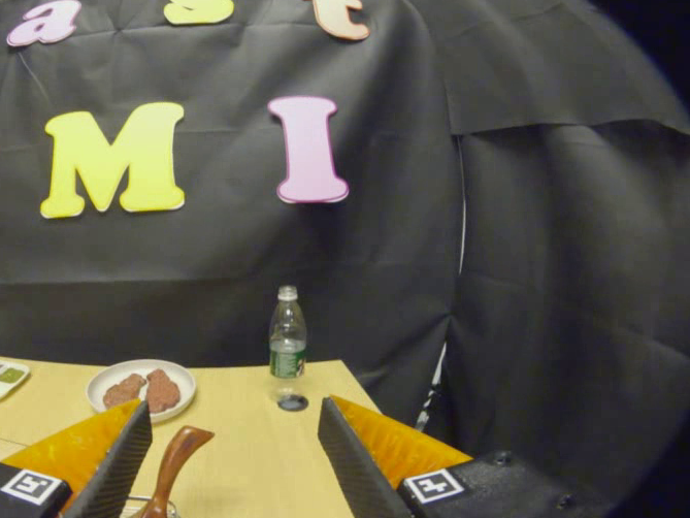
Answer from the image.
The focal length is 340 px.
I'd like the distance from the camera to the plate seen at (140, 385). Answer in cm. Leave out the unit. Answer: 45
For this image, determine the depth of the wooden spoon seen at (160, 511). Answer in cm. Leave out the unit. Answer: 15
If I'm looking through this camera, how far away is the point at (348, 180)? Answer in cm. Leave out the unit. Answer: 80
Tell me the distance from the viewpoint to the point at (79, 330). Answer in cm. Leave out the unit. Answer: 56
